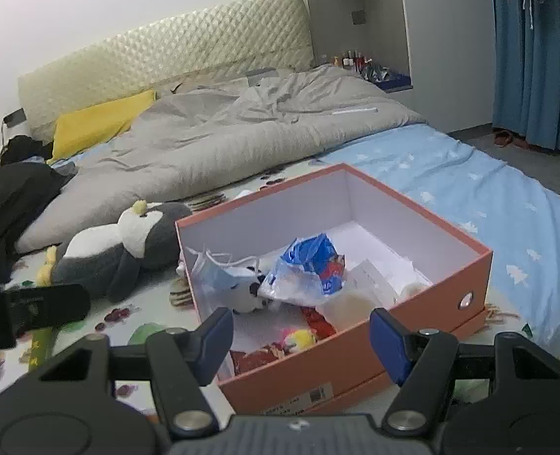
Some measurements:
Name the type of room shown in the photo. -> A bedroom
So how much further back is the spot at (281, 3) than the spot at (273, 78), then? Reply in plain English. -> 0.263 metres behind.
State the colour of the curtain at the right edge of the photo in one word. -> Blue
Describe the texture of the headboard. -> The headboard has a quilted, padded texture.
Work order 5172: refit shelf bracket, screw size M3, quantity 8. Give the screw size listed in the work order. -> The screw size listed is M3.
